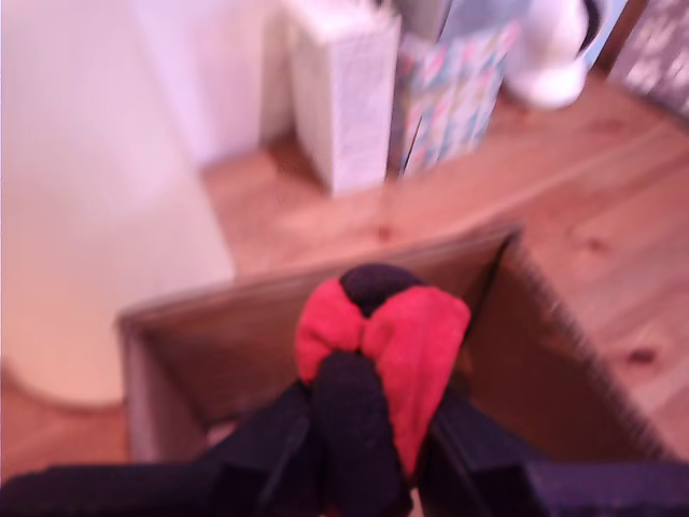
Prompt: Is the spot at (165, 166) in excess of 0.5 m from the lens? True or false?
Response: False

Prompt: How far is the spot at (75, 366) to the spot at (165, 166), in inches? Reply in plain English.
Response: The spot at (165, 166) lies at a distance from the spot at (75, 366) of about 5.0 in.

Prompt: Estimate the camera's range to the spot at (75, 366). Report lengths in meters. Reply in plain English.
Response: From the viewpoint of this photo, the spot at (75, 366) is 0.266 m away.

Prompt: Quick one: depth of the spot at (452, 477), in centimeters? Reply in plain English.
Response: Measured from the camera, the spot at (452, 477) is 8.0 cm away.

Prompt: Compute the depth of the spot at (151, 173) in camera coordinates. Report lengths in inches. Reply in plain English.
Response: The distance from the camera to the spot at (151, 173) is 8.6 in.

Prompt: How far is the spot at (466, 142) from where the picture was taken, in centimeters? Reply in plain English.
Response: Measured from the camera, the spot at (466, 142) is 45.6 cm away.

